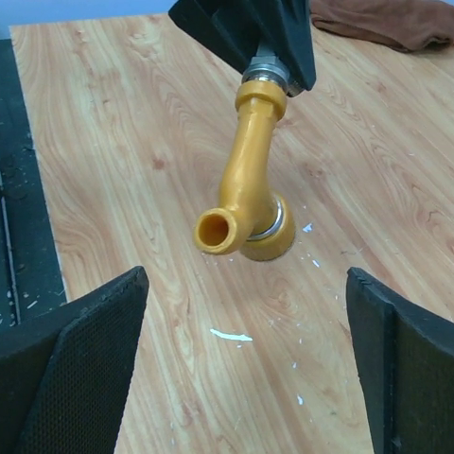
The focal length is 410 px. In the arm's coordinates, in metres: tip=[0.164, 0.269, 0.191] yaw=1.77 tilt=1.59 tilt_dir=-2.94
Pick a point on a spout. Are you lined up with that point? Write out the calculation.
Spout: at (246, 226)
Spot straight below the gripper: (219, 420)
Error right in the image ≈ 0.000 m
Error up in the image ≈ 0.037 m
Image right, in the arm's axes = (cos(yaw), sin(yaw)) = (cos(1.77), sin(1.77)) = (-0.198, 0.980)
Image up, in the arm's axes = (-sin(yaw), cos(yaw)) = (-0.980, -0.198)
Move = error right × image right + error up × image up = 0.000 × (-0.198, 0.980) + 0.037 × (-0.980, -0.198) = (-0.036, -0.007) m
Target = tip + move = (0.164, 0.269) + (-0.036, -0.007) = (0.128, 0.262) m
Length of the move = √((-0.036)² + (-0.007)²) = 0.037 m
Lined up (within 0.02 m)? 0.037 ≥ 0.02, so no
